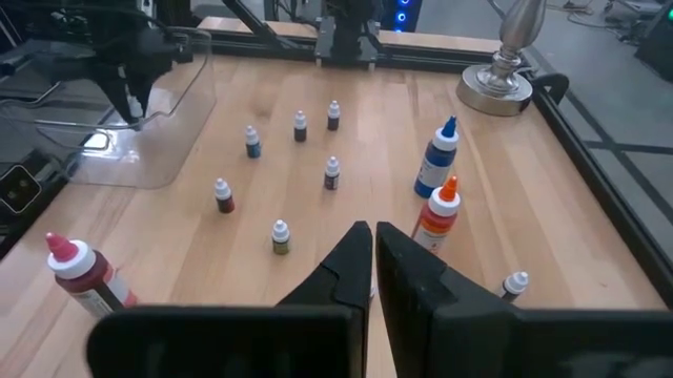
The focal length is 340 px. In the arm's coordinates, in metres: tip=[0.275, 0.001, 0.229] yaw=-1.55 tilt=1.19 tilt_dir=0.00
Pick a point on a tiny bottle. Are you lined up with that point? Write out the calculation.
Tiny bottle: pixel (87, 277)
Where the gripper would land, going straight down: below the picture
Gap right in the picture: about -0.197 m
Gap up in the picture: about 0.081 m
Picture right, in the arm's axes = (cos(yaw), sin(yaw)) = (cos(-1.55), sin(-1.55)) = (0.021, -1.000)
Picture up, in the arm's axes = (-sin(yaw), cos(yaw)) = (1.000, 0.021)
Move = gap right * picture right + gap up * picture up = -0.197 * (0.021, -1.000) + 0.081 * (1.000, 0.021) = (0.077, 0.199) m
Goal = tip + move = (0.275, 0.001) + (0.077, 0.199) = (0.352, 0.200) m
Length of the move = sqrt(0.077^2 + 0.199^2) = 0.213 m
Lined up (within 0.02 m)? 0.213 >= 0.02, so no
